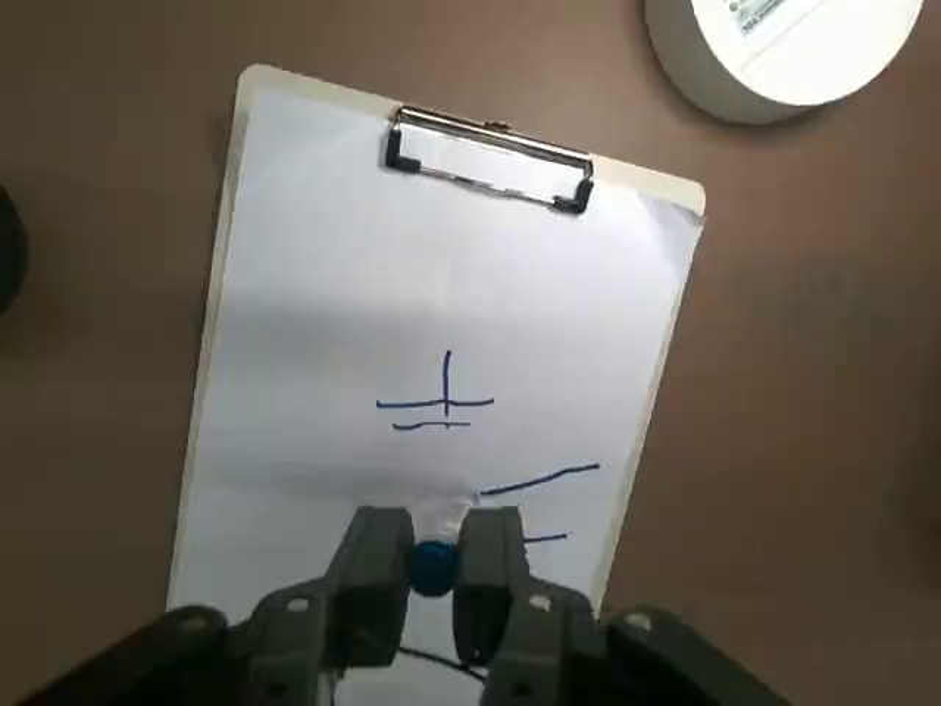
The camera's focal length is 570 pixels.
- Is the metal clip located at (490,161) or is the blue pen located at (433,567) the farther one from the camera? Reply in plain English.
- Seen from the camera, of the metal clip located at (490,161) and the blue pen located at (433,567) the further one is the metal clip.
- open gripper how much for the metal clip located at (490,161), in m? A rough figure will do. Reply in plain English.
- The physical width of the metal clip located at (490,161) comes out to 0.03 meters.
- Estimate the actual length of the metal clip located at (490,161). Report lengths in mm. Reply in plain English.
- The maximum extent of the metal clip located at (490,161) is roughly 95 millimeters.
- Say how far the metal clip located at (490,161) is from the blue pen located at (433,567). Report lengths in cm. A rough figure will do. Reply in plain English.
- The straight-line distance between the metal clip located at (490,161) and the blue pen located at (433,567) is 19 centimeters.
